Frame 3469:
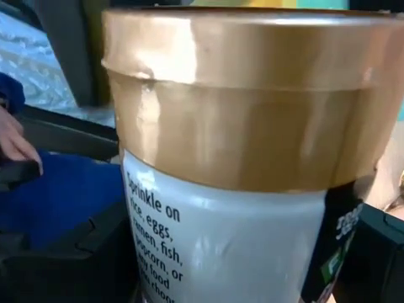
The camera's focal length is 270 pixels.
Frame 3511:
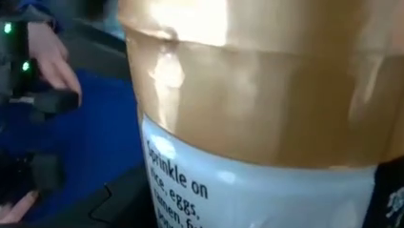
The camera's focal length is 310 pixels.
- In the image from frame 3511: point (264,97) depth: 43 mm
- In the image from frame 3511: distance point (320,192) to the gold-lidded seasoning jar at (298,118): 13 mm
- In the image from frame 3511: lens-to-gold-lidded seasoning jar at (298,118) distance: 43 mm
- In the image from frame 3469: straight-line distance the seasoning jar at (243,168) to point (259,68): 17 mm
